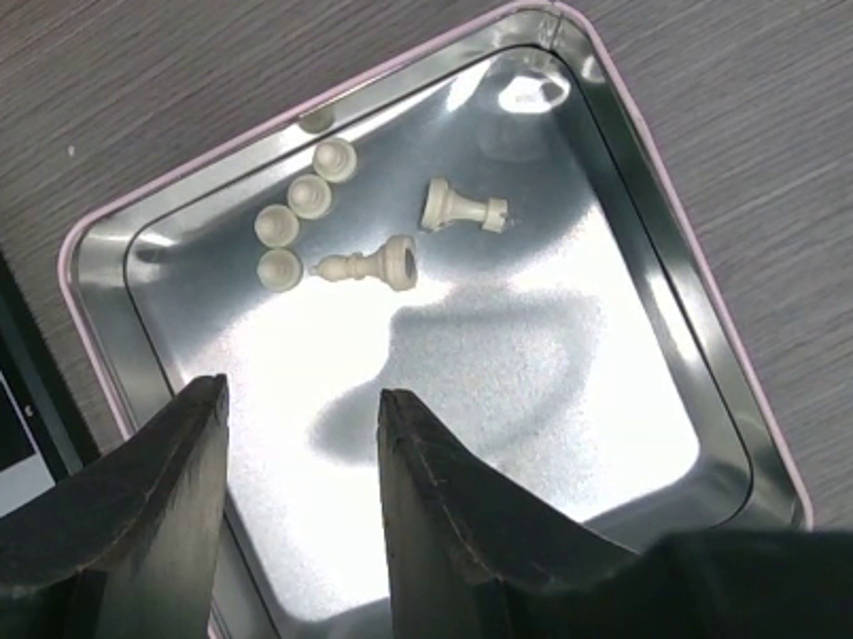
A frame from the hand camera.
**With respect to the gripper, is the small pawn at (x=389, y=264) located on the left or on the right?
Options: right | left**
right

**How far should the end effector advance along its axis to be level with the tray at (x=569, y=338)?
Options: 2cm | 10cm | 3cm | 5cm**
10cm

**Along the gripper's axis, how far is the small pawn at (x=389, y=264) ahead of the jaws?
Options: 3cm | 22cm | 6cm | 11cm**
11cm

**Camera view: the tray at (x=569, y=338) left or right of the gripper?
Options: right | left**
right

